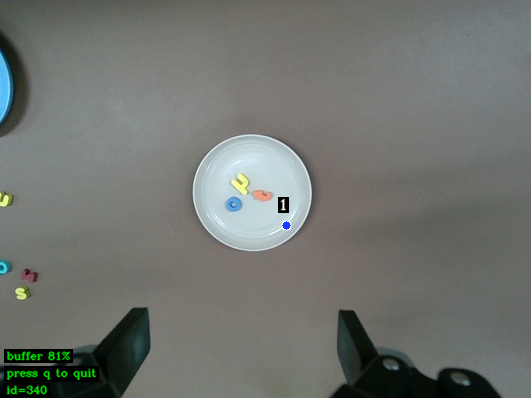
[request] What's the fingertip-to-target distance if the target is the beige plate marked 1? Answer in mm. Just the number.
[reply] 397
